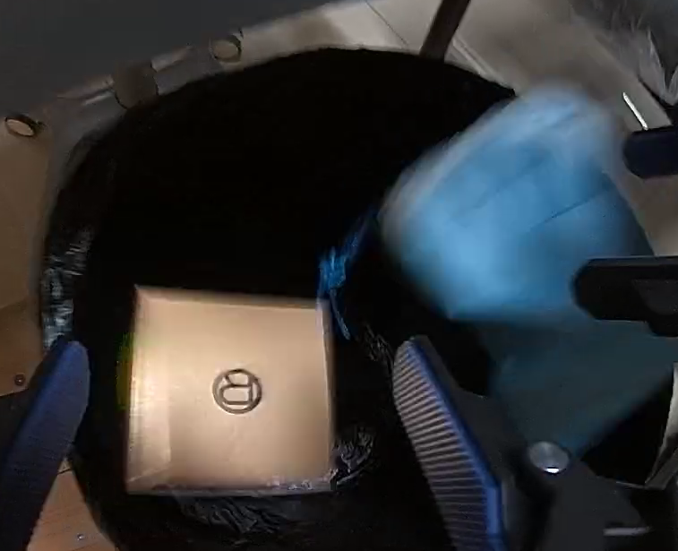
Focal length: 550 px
* **3D dist the surface at (169, 9) to the surface at (395, 95):** 0.154 m.
* **deeper object, the surface at (440, 474) vs the surface at (418, 12):** The surface at (418, 12).
* **the surface at (465, 491) observed depth:** 0.077 m.
* **distance camera to the surface at (142, 155):** 0.171 m.
* **range the surface at (322, 90) to the surface at (465, 491):** 0.162 m.
* **the surface at (395, 95) distance to camera:** 0.209 m.
